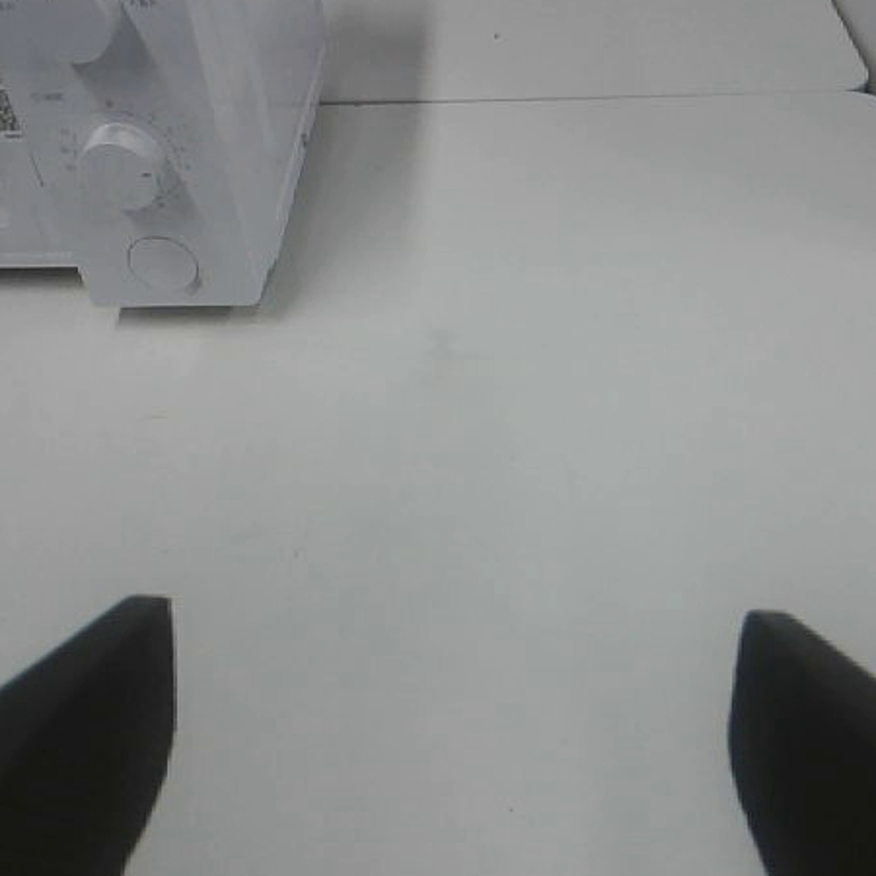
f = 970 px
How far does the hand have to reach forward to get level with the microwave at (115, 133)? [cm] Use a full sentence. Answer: In the gripper's forward direction, the gap from the tips to the microwave measures 36.6 cm.
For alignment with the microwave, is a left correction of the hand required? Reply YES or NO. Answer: YES
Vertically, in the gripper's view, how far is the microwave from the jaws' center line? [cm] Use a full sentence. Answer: In the tool frame, the up-or-down offset from the tool line to the microwave is 3.5 cm up.
